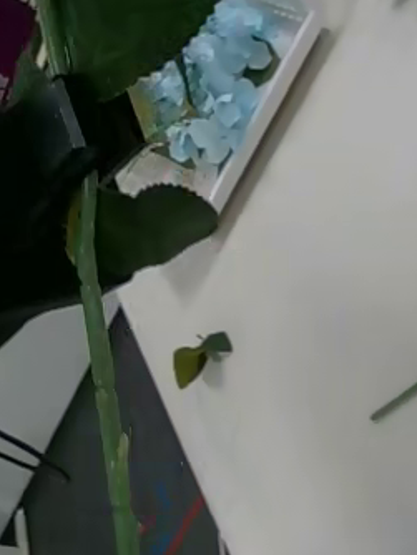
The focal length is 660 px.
pixel [281, 529] depth value = 60.8 cm
pixel [75, 476] or pixel [263, 203] in front = pixel [263, 203]
est. distance pixel [206, 429] to pixel [281, 529] = 18.6 cm
pixel [123, 294] depth estimate = 111.4 cm
less depth (pixel [206, 429] vs pixel [138, 437]) = pixel [206, 429]
true distance pixel [123, 294] to pixel [263, 203] = 38.4 cm
measured distance pixel [138, 437] to pixel [75, 476] = 59.1 cm
